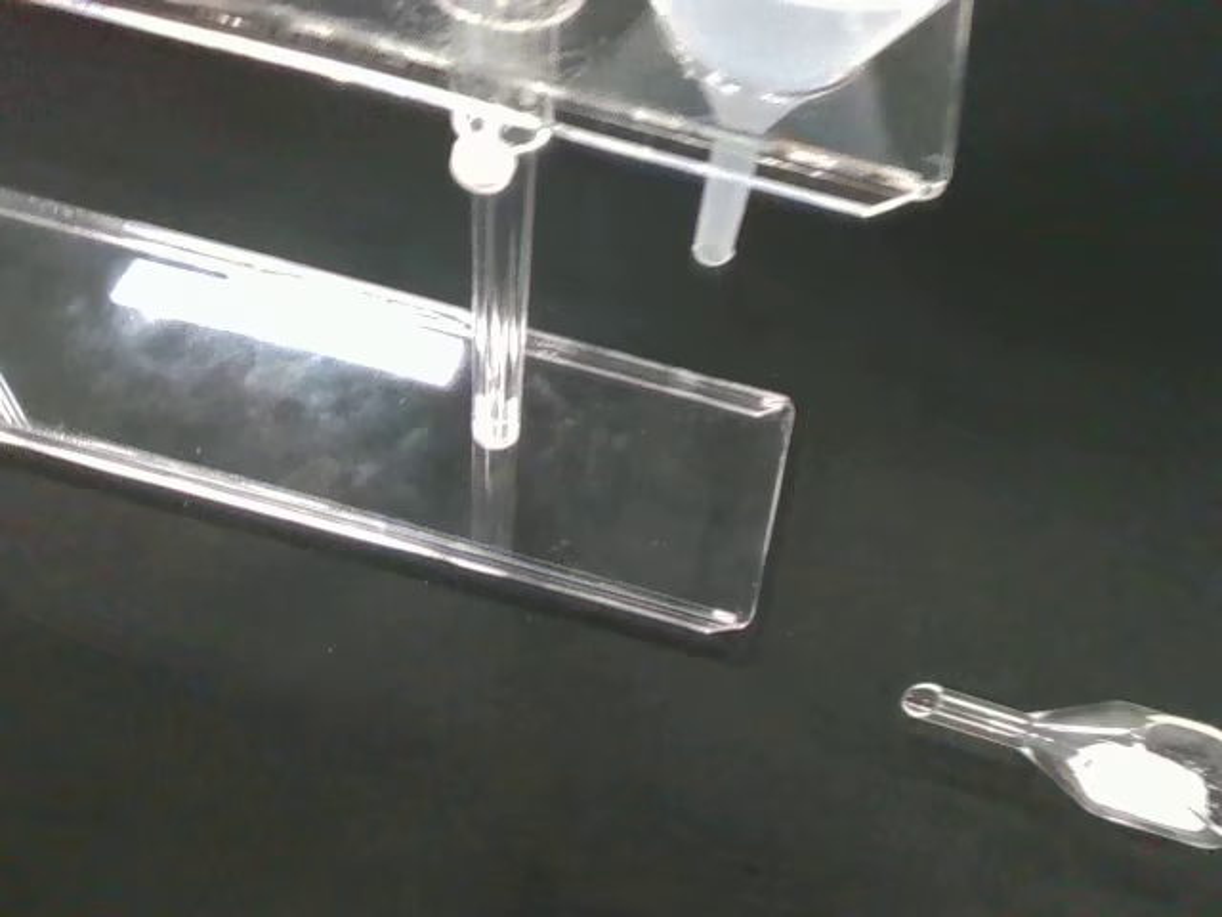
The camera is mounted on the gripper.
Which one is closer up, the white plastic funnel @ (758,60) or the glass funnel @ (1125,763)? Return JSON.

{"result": "white plastic funnel"}

